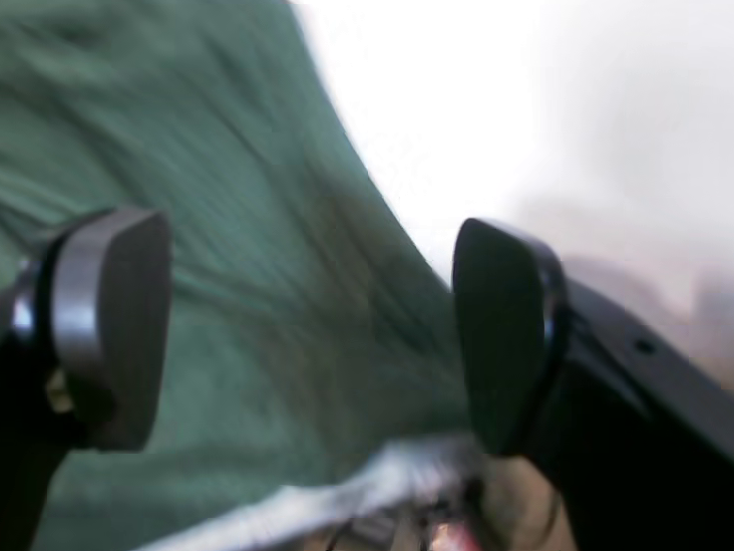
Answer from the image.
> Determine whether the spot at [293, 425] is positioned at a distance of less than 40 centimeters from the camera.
Yep
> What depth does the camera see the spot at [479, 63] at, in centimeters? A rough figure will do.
18 centimeters
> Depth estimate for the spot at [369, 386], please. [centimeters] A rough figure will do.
21 centimeters
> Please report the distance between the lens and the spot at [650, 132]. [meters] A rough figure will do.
0.17 meters
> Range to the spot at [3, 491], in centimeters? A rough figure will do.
6 centimeters
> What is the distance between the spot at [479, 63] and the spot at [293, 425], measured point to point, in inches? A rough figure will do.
6 inches
